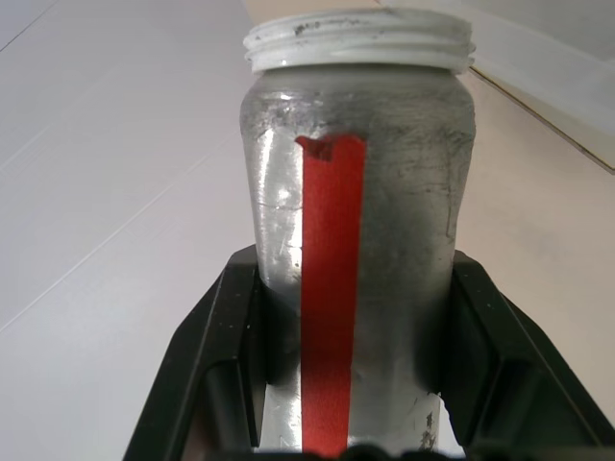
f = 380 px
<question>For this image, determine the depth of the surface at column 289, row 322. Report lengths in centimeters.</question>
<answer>about 7.0 centimeters</answer>
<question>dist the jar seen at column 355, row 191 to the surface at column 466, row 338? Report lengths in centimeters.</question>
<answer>about 3.4 centimeters</answer>
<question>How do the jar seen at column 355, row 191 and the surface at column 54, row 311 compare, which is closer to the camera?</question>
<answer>the jar seen at column 355, row 191</answer>
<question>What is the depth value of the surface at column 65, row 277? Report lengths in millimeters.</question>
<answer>about 529 millimeters</answer>
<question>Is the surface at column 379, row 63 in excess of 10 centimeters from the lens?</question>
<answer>no</answer>
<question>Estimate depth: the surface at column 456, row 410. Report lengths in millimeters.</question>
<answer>about 72 millimeters</answer>
